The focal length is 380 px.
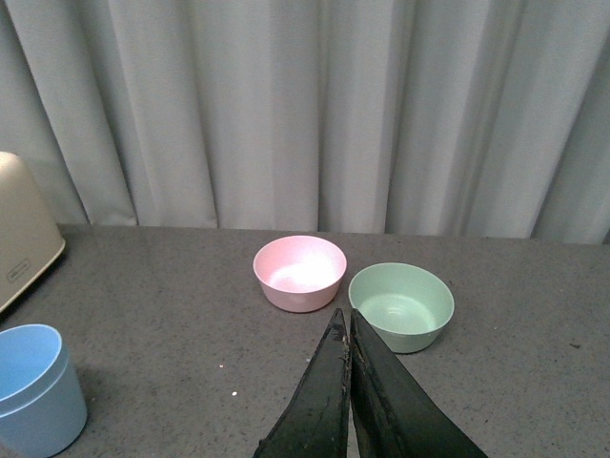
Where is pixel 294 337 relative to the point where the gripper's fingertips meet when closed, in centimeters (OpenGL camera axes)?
(-2.0, -9.8, -34.0)

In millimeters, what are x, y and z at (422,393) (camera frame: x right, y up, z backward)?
(22, -30, -70)

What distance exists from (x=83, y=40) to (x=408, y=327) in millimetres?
555

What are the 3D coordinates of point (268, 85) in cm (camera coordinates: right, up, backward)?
(-5.0, 19.7, -50.4)

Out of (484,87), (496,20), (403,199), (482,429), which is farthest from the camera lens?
(403,199)

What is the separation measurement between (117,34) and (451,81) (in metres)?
0.43

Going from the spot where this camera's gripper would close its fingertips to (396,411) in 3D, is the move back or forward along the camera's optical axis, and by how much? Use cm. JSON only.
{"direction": "back", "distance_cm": 3.5}

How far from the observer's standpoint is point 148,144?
1.806 ft

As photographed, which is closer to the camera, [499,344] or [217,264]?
[499,344]

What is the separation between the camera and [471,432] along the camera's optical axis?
1.130ft

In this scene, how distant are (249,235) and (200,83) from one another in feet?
0.79

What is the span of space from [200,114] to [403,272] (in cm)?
36.7

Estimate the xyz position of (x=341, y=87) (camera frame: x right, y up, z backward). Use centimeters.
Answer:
(5.1, 20.5, -53.2)

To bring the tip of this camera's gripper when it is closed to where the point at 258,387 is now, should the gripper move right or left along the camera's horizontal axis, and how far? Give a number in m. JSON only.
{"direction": "left", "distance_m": 0.055}

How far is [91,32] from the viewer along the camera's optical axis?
50.0 cm

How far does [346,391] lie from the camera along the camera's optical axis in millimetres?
74

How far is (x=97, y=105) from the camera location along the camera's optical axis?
1.755ft

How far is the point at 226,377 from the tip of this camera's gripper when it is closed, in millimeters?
333

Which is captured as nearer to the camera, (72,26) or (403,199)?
(72,26)

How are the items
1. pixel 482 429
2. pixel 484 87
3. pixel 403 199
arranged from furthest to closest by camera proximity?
pixel 403 199, pixel 484 87, pixel 482 429

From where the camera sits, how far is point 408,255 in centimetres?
58.0

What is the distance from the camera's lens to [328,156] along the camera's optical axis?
59.7 centimetres

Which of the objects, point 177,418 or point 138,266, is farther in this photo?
point 138,266

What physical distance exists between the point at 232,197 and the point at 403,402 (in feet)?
1.91

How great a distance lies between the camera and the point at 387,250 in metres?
0.59

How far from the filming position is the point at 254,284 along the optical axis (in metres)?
0.52

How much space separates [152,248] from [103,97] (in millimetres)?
232
